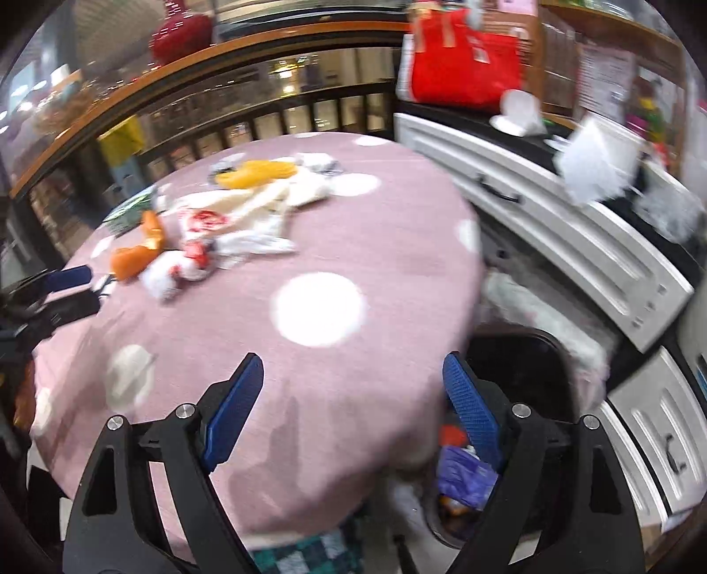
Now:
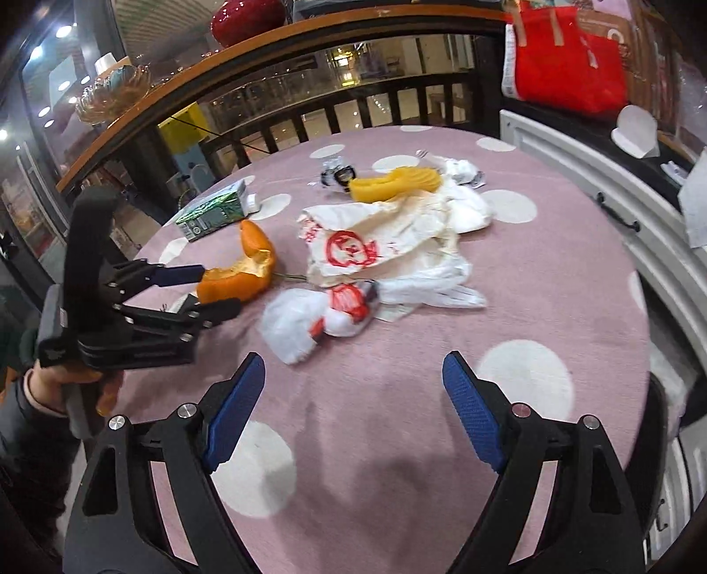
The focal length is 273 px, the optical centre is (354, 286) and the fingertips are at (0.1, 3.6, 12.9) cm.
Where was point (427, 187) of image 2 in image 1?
[280, 176]
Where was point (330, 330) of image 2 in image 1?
[182, 274]
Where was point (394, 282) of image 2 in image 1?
[226, 238]
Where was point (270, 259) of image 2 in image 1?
[161, 236]
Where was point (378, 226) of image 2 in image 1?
[234, 206]
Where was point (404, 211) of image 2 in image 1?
[256, 194]
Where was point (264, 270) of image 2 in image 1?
[156, 244]
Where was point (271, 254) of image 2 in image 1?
[161, 233]
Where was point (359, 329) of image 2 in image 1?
[204, 273]
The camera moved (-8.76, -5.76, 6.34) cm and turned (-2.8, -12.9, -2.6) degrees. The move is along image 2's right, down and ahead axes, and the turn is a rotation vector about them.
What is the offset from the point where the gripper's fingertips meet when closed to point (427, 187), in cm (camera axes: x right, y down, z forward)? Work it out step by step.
In image 1: (280, 176)
Lens distortion: too large to triangulate
Estimated depth ≈ 25.5 cm
Right of the camera ≈ 7.4 cm
Down from the camera ≈ -10.0 cm
From the fingertips = (right, down, depth) - fingertips = (7.4, -10.0, 25.5) - (0.1, 3.6, 12.9) = (7.3, -13.6, 12.6) cm
Between the fingers? no
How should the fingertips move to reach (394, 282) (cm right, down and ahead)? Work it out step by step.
In image 1: (226, 238)
Lens distortion: too large to triangulate
Estimated depth ≈ 18.2 cm
Right of the camera = (x - centre x) × depth / focal length = (394 - 354) × 18.2 / 273 = 2.7 cm
Down from the camera = (y - centre y) × depth / focal length = (282 - 286) × 18.2 / 273 = -0.3 cm
From the fingertips = (right, down, depth) - fingertips = (2.7, -0.3, 18.2) - (0.1, 3.6, 12.9) = (2.6, -3.9, 5.3) cm
Between the fingers? no
